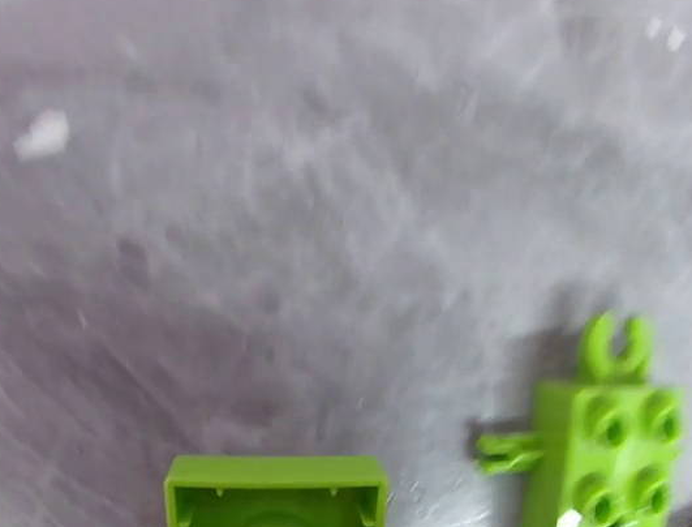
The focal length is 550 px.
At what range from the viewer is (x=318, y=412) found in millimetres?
109

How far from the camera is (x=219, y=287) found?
0.109 meters

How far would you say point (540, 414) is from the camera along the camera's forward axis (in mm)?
112

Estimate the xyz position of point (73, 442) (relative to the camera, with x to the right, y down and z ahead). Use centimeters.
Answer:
(-5.8, 3.8, 10.2)

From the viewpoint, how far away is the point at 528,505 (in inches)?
4.34

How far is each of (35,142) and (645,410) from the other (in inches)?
5.71

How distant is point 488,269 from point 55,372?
9.6 cm

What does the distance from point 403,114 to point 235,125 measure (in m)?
0.036

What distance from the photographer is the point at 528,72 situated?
0.122m

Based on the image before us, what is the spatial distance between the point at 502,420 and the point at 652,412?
35 millimetres

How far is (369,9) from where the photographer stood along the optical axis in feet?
0.386

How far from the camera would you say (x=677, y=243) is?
124mm

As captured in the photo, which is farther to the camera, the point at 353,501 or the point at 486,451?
the point at 486,451

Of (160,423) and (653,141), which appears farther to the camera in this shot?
(653,141)

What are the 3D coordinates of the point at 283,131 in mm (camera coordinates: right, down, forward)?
(-13, -28, 113)

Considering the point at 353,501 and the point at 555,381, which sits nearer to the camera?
the point at 353,501

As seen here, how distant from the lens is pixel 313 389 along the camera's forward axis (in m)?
0.109

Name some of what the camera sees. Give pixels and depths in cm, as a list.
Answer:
- grey marbled worktop (163, 180): 10.9 cm
- long light green brick (594, 504): 9.6 cm
